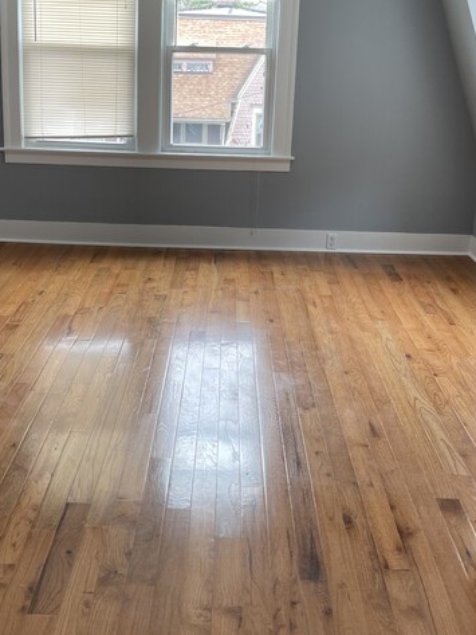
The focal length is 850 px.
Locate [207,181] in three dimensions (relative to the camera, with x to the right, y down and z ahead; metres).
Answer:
(-0.22, -0.95, 5.91)

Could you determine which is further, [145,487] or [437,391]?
[437,391]

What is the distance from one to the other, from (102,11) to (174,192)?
131 centimetres

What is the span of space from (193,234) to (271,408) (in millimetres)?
2653

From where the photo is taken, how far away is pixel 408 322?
475 centimetres

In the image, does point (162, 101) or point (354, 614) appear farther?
point (162, 101)

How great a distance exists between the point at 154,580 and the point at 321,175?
3955 mm

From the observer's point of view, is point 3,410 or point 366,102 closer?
point 3,410

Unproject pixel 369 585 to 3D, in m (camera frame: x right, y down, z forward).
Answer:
(0.37, 0.76, 2.51)

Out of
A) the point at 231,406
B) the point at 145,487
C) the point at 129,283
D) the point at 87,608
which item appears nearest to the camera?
the point at 87,608

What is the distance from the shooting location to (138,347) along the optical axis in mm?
4227

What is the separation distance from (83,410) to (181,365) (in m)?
0.63

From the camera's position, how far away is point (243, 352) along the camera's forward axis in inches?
166

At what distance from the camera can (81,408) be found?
11.6 feet

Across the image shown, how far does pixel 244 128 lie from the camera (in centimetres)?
586

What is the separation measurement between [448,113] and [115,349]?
307 centimetres

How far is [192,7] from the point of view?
5.60 metres

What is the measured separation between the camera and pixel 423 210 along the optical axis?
606 cm

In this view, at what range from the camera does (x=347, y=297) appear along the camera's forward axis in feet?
16.9

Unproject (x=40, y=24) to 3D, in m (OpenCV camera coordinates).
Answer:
(-1.33, -1.97, 5.59)

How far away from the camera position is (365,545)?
2.70 metres

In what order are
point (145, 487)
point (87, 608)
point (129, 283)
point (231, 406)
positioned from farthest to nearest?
1. point (129, 283)
2. point (231, 406)
3. point (145, 487)
4. point (87, 608)

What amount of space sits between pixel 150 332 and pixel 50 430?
1.19 metres
